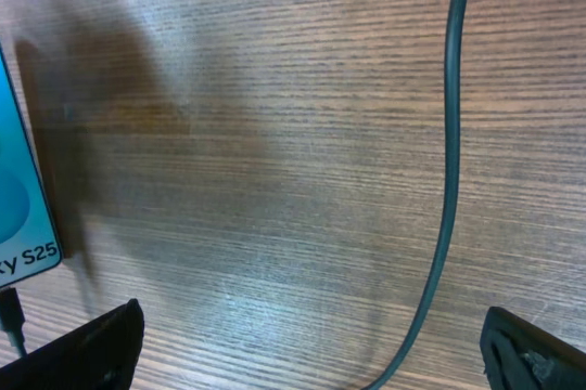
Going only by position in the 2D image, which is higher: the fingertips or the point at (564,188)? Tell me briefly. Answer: The point at (564,188) is higher in the 2D image.
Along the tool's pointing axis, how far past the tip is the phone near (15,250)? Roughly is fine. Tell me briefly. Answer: Something like 9 centimeters.
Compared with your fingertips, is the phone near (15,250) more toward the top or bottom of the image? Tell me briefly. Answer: The phone near (15,250) is closer to the top edge than the fingertips.
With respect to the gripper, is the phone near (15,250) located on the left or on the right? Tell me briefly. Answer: Hmm, left.
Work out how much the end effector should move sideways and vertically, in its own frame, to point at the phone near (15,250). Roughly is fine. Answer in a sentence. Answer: The gripper should go 17 centimeters left and 4 centimeters down.
